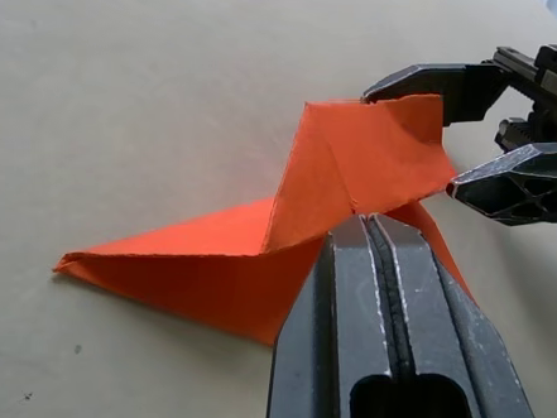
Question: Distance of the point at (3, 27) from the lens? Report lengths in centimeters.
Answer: Approximately 13.9cm

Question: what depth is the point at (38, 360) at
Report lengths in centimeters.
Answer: Approximately 10.7cm

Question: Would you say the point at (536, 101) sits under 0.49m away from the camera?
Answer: Yes

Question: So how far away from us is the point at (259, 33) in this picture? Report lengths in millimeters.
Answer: Approximately 206mm

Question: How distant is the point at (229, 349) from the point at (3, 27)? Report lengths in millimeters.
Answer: Approximately 105mm

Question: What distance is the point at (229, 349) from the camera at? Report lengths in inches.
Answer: Approximately 5.2in

